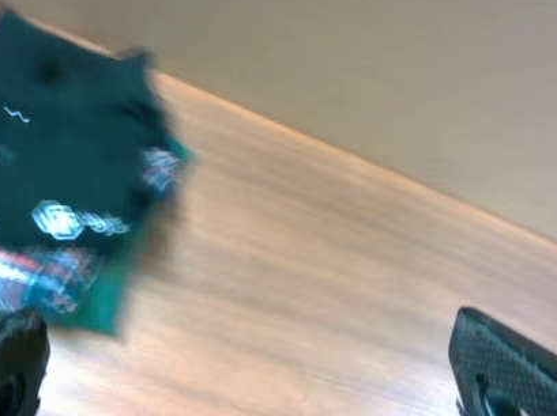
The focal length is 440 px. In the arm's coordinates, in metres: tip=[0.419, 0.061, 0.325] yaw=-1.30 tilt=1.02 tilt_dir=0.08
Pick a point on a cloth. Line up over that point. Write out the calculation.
Cloth: pixel (38, 125)
Spot straight below the gripper: (137, 404)
Error right in the picture ≈ -0.111 m
Error up in the picture ≈ 0.192 m
Picture right, in the arm's axes = (cos(yaw), sin(yaw)) = (cos(-1.30), sin(-1.30)) = (0.267, -0.964)
Picture up, in the arm's axes = (-sin(yaw), cos(yaw)) = (0.964, 0.267)
Move = error right * picture right + error up * picture up = -0.111 * (0.267, -0.964) + 0.192 * (0.964, 0.267) = (0.155, 0.158) m
New position = tip + move = (0.419, 0.061) + (0.155, 0.158) = (0.574, 0.219) m
Length of the move = sqrt(0.155^2 + 0.158^2) = 0.221 m
Already lined up (within 0.02 m)? 0.221 >= 0.02, so no
